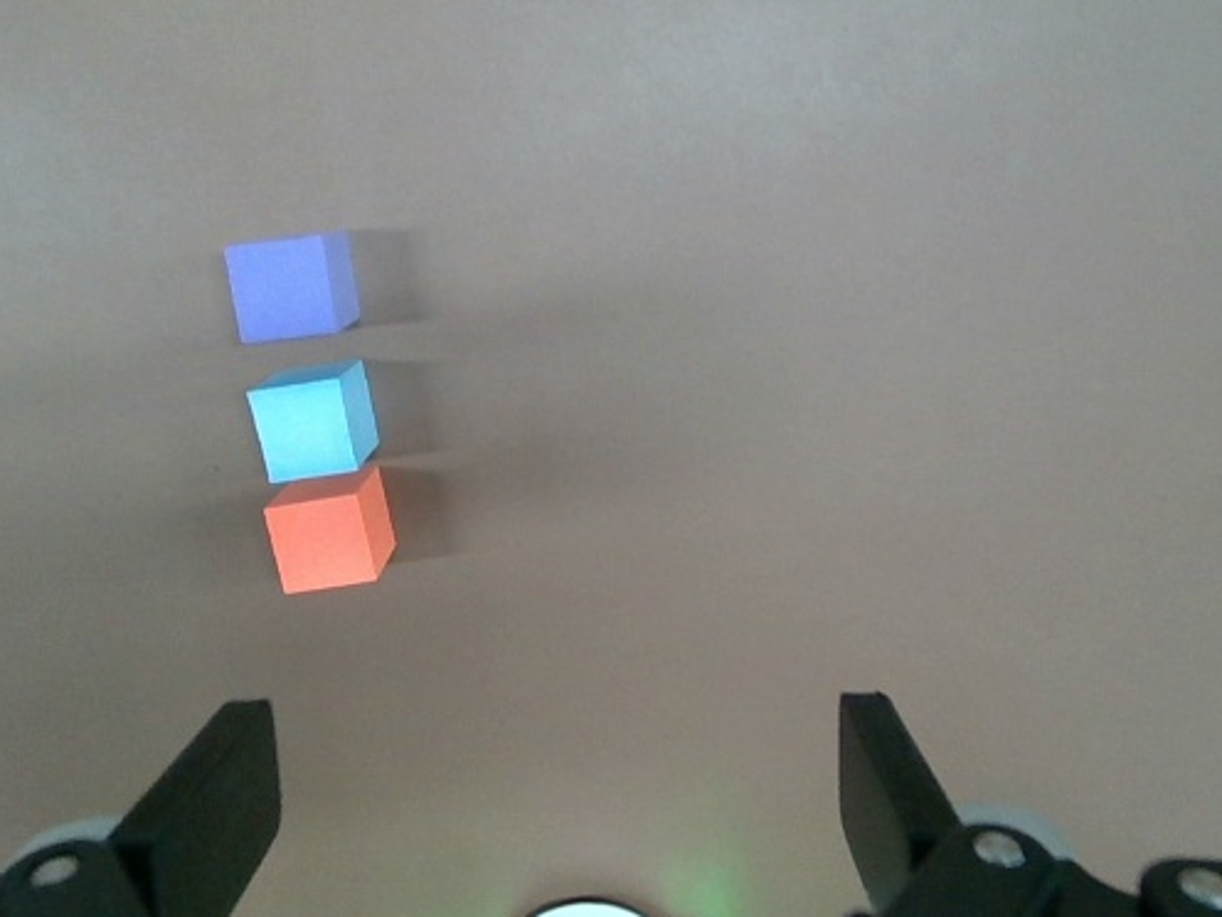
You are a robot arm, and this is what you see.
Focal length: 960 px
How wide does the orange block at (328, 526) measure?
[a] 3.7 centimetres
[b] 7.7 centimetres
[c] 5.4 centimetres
b
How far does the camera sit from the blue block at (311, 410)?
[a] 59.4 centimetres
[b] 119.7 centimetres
a
